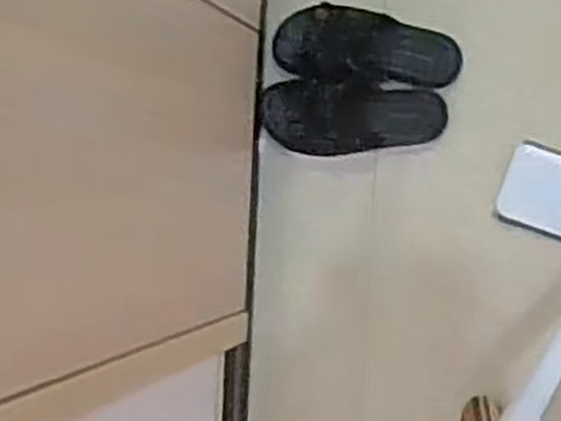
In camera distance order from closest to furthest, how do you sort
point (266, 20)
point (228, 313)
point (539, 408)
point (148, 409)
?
point (539, 408)
point (148, 409)
point (228, 313)
point (266, 20)

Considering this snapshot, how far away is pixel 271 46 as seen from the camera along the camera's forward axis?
1.22 metres

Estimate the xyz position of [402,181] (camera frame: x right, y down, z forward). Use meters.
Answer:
(0.163, -0.039, 1.189)

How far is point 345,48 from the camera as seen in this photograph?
1.16 m

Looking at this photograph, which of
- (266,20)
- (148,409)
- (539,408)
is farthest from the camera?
(266,20)

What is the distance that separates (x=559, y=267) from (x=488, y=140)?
0.630ft

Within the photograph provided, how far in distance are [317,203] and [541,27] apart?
377mm

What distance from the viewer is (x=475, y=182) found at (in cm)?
117.0

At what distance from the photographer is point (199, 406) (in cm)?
111.3

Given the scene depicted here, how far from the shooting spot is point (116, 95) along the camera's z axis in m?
0.84

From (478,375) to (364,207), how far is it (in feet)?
0.90

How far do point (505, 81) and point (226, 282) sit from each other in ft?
1.45

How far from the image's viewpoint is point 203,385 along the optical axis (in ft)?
3.65

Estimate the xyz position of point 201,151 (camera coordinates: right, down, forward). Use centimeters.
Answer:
(-8.4, -6.3, 98.5)

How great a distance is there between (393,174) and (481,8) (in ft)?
0.80

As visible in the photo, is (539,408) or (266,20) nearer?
(539,408)

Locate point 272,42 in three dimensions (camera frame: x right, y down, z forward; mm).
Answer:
(-9, -226, 1224)

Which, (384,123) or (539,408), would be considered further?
(384,123)

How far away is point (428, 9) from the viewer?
3.803 ft

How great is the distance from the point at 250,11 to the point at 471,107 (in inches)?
12.14

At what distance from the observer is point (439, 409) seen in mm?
1181

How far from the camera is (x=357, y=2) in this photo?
1.22 meters
